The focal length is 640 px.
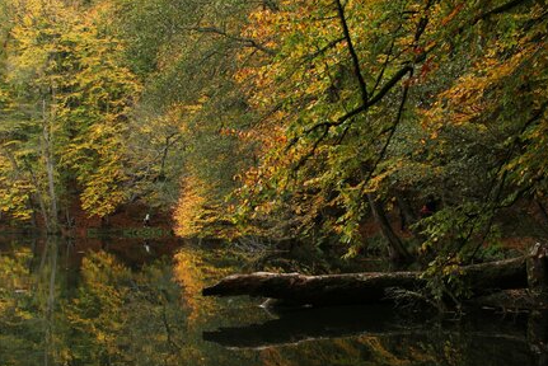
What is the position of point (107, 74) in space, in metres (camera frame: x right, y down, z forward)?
(-8.46, -5.51, 32.86)

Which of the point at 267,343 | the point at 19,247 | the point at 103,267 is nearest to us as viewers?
the point at 267,343

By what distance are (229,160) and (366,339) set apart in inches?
371

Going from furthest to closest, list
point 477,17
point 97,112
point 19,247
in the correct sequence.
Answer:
1. point 97,112
2. point 19,247
3. point 477,17

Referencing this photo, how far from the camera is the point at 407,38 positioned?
5928mm

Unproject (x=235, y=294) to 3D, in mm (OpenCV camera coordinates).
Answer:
(-684, 1994, 11441)

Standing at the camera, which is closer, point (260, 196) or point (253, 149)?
point (260, 196)

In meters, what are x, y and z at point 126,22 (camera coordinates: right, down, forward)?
(-3.59, -3.90, 15.77)

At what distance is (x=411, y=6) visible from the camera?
5283 mm

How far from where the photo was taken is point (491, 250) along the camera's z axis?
1428 cm

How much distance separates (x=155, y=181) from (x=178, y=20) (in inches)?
669

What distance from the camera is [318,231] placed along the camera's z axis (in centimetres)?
1992

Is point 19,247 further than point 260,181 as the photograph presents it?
Yes

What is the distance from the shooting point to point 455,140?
11448mm

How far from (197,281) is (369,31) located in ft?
40.7

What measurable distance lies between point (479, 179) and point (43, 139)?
26.9m

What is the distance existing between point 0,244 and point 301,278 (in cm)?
2273

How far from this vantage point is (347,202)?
6953 millimetres

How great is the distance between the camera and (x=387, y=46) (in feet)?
17.4

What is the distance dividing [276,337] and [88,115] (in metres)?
27.2

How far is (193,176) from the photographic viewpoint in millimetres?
21198

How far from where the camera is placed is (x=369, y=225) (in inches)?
923

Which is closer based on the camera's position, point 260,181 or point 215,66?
point 260,181
